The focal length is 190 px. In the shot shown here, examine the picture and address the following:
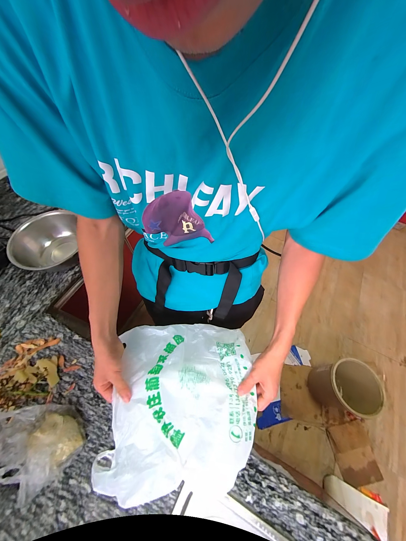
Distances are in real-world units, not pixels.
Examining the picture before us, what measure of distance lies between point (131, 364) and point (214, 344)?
7.78 inches

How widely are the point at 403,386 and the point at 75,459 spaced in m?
1.677

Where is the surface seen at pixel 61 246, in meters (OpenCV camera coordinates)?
(-0.531, -0.091, 0.719)

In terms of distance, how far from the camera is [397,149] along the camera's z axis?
0.177m

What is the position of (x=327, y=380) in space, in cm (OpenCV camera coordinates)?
(75.2, 66.5, 116.2)

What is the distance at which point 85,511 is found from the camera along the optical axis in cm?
40.1

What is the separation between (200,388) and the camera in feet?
1.333

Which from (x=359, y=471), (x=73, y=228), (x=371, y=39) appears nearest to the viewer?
(x=371, y=39)

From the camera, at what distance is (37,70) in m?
0.166

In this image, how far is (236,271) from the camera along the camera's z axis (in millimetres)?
394

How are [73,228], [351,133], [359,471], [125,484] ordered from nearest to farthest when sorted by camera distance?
[351,133], [125,484], [73,228], [359,471]

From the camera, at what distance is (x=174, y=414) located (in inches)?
15.44

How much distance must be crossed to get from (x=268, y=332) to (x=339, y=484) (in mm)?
739

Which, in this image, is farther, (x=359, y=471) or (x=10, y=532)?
(x=359, y=471)

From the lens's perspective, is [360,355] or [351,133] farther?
[360,355]

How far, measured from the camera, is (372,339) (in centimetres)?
130.0

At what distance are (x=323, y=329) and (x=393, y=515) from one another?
0.843 metres

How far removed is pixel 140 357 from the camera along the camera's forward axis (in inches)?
17.67

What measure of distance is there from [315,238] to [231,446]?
0.408 m

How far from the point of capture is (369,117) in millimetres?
164

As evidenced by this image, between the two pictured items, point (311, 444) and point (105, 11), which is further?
point (311, 444)

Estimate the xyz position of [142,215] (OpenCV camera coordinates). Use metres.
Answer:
(-0.088, -0.080, 0.279)

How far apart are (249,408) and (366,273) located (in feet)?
5.731
